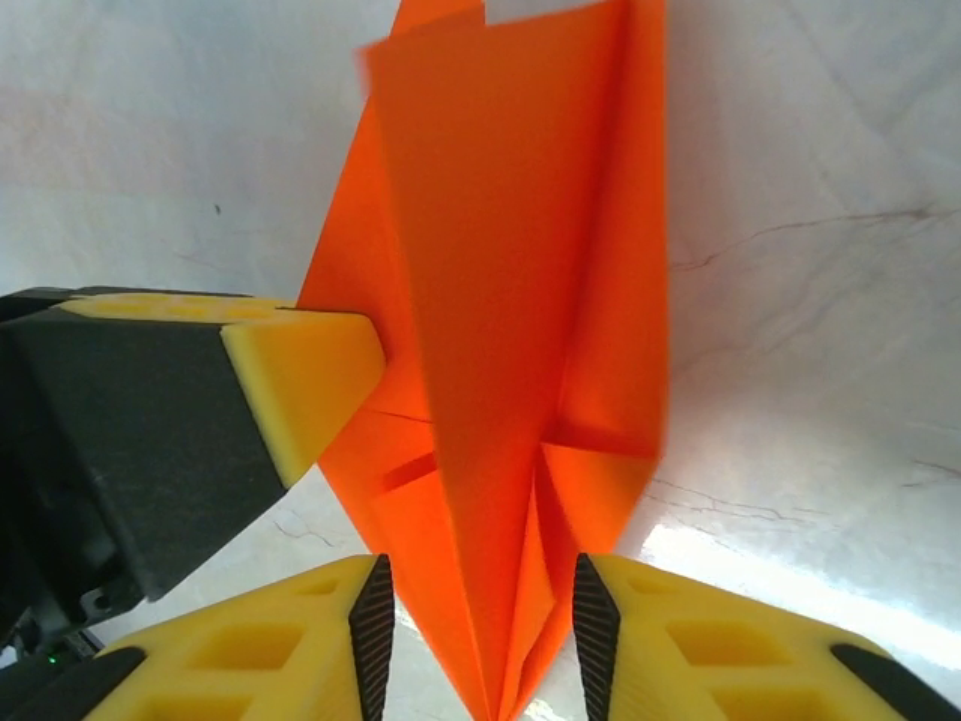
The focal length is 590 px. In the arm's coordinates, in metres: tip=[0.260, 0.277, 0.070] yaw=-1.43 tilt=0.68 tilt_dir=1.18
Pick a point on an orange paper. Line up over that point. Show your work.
Orange paper: at (496, 226)
Spot straight below the gripper: (611, 490)
Offset right in the picture ~ -0.009 m
Offset up in the picture ~ 0.058 m
Picture right, in the arm's axes = (cos(yaw), sin(yaw)) = (cos(-1.43), sin(-1.43)) = (0.140, -0.990)
Picture up, in the arm's axes = (-sin(yaw), cos(yaw)) = (0.990, 0.140)
Move = offset right * picture right + offset up * picture up = -0.009 * (0.140, -0.990) + 0.058 * (0.990, 0.140) = (0.056, 0.017) m
Target = tip + move = (0.260, 0.277) + (0.056, 0.017) = (0.316, 0.294) m
Distance to move = sqrt(0.056**2 + 0.017**2) = 0.059 m
Lined up before moving (within 0.02 m)? 0.059 >= 0.02, so no
